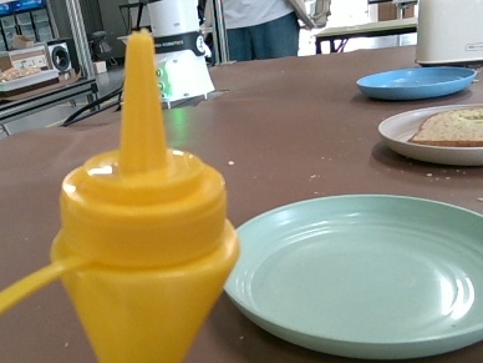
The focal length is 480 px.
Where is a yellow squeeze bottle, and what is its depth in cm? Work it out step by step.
Location: (148, 235)
Edges: (68, 294), (236, 239)
Apparent span = √((236 - 68)² + (294 - 239)²) = 177 px
Physical span ≈ 3.8 cm
Distance from the camera = focal length · physical span / apparent span = 480 · 3.8 / 177 = 10.3 cm
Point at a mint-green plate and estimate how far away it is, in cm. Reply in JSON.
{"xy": [366, 276], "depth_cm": 33.5}
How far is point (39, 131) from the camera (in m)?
1.025
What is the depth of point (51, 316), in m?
0.355
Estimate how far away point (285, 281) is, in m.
0.342
